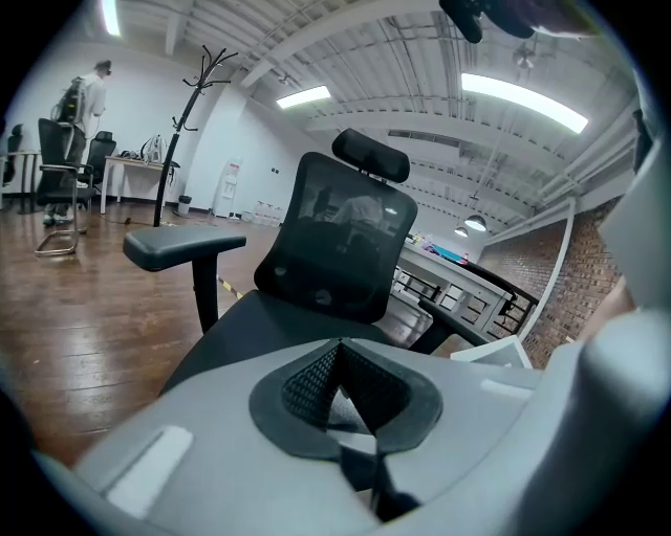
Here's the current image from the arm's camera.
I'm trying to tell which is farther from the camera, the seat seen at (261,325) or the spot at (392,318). spot at (392,318)
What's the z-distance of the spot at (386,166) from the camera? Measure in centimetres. 62.0
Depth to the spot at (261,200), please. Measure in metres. 3.401
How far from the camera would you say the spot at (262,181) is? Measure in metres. 3.209
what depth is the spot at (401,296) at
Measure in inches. 90.3
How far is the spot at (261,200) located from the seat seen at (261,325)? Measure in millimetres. 3834
